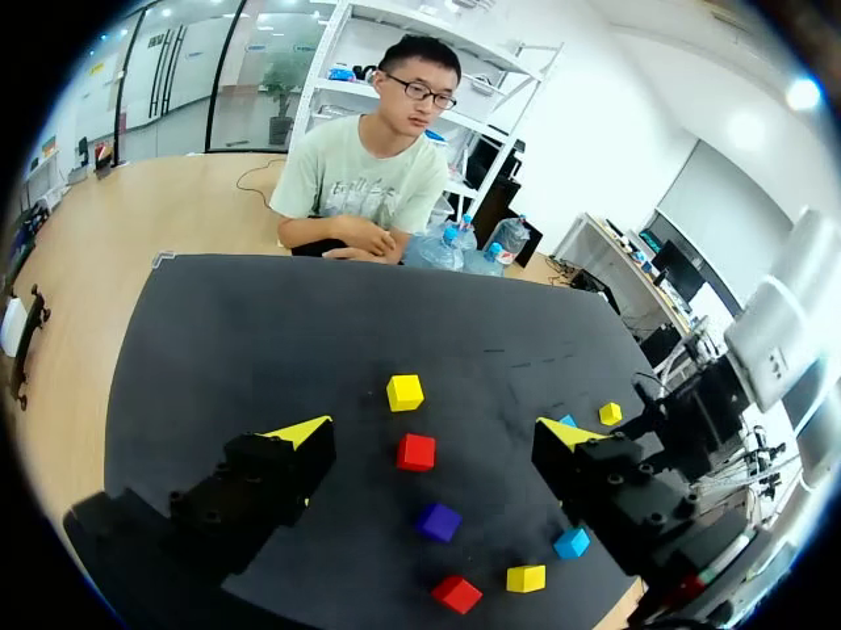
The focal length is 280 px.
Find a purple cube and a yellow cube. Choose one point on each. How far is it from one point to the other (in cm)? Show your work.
Purple cube: pixel (439, 521), depth ≈ 20.2 cm
Yellow cube: pixel (404, 390), depth ≈ 28.5 cm
Offset in the image plane ≈ 11.4 cm
Depth offset = 28.5 − 20.2 = 8.3 cm
Straight-line distance = √(offset in the image plane² + depth offset²) = √(11.4² + 8.3²) = 14.1 cm
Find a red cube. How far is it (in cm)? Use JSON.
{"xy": [415, 453], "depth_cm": 24.4}
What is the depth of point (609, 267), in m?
2.90
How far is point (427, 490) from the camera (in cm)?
24.7
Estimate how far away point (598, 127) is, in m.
1.81
